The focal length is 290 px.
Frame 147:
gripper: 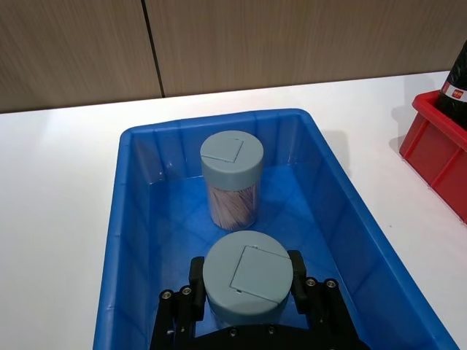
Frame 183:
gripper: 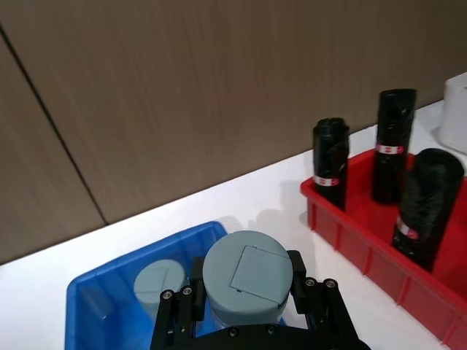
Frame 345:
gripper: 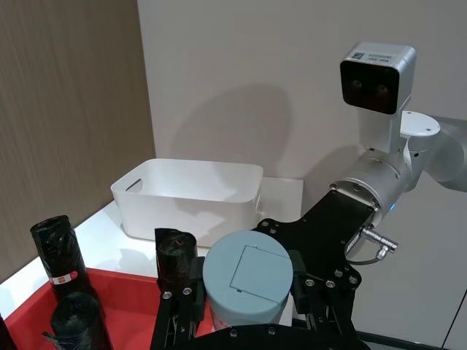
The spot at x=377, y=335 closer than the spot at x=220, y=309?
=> no
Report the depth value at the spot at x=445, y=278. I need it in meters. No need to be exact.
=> 0.88
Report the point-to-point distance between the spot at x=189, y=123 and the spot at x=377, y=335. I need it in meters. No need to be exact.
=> 1.00
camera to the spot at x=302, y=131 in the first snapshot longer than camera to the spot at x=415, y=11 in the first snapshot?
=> no
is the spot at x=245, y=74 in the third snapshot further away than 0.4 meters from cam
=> yes
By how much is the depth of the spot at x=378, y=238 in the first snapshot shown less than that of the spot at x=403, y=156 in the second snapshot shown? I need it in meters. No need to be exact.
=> 0.21
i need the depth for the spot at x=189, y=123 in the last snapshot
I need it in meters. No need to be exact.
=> 0.90
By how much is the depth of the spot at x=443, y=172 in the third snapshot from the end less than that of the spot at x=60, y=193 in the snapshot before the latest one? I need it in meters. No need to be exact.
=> 0.14
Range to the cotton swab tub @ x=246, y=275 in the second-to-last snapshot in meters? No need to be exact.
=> 0.16
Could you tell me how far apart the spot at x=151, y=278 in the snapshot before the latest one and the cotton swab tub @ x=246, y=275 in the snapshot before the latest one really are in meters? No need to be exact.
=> 0.15
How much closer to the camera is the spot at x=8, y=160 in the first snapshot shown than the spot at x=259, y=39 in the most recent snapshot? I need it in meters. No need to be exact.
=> 0.42
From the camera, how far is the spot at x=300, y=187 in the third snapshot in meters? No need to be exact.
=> 0.84
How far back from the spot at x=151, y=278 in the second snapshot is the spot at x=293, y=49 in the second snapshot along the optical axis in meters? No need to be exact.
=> 0.21
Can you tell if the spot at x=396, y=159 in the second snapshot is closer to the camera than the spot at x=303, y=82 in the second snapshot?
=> yes
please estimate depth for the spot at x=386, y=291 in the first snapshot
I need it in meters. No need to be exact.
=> 0.18
